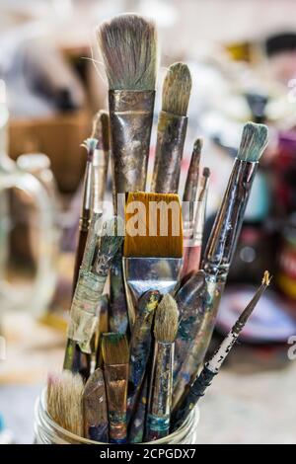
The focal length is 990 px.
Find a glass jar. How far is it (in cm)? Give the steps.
Location: (66, 437)
Endpoints: (35, 427), (196, 431)
Apparent span = √((196 − 35)² + (431 − 427)²) = 161 px
Physical span ≈ 7.2 cm
Depth = focal length × physical span ÷ apparent span = 990 × 7.2 ÷ 161 = 44.3 cm
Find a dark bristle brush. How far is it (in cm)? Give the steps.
Location: (216, 361)
Endpoints: (171, 428), (269, 276)
Apparent span = √((269 − 171)² + (428 − 276)²) = 181 px
Physical span ≈ 8.0 cm
Depth = focal length × physical span ÷ apparent span = 990 × 8.0 ÷ 181 = 43.8 cm
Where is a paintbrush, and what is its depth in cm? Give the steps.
Location: (127, 120)
Endpoints: (121, 331), (130, 14)
Apparent span = √((130 − 121)² + (331 − 14)²) = 317 px
Physical span ≈ 13.8 cm
Depth = focal length × physical span ÷ apparent span = 990 × 13.8 ÷ 317 = 43.1 cm
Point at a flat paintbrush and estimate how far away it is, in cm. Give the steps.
Location: (226, 235)
Endpoints: (190, 375), (256, 124)
Apparent span = √((256 − 190)² + (375 − 124)²) = 260 px
Physical span ≈ 11.5 cm
Depth = focal length × physical span ÷ apparent span = 990 × 11.5 ÷ 260 = 43.8 cm
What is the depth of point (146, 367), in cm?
44.0
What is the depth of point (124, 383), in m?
0.429
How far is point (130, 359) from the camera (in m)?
0.435
